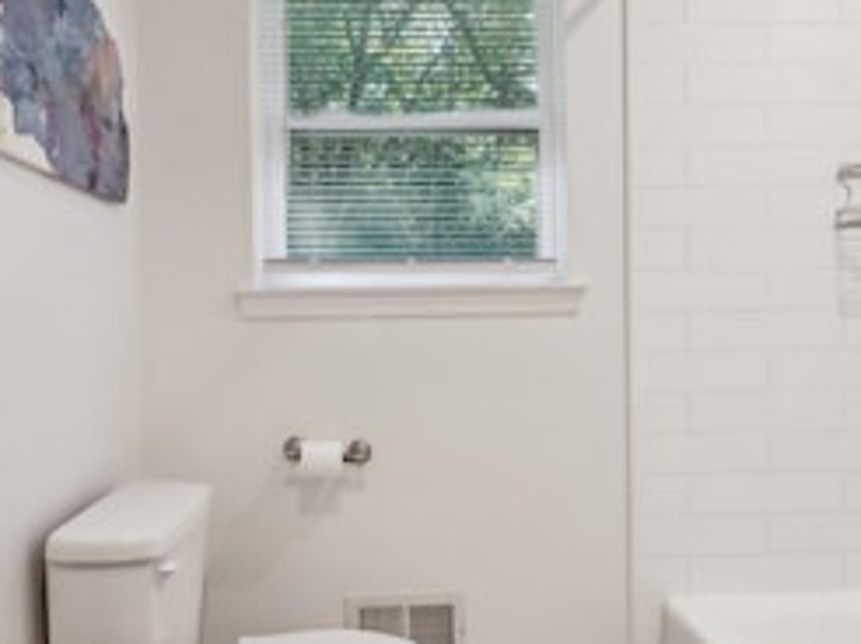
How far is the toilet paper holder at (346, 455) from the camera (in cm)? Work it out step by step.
Endpoints: (281, 448), (372, 452)
True span ≈ 22.9 cm
Apparent span = √((372 - 281)² + (452 - 448)²) = 91 px
Focal length ≈ 910 px
Depth = focal length × true span / apparent span = 910 × 22.9 / 91 = 229.0 cm
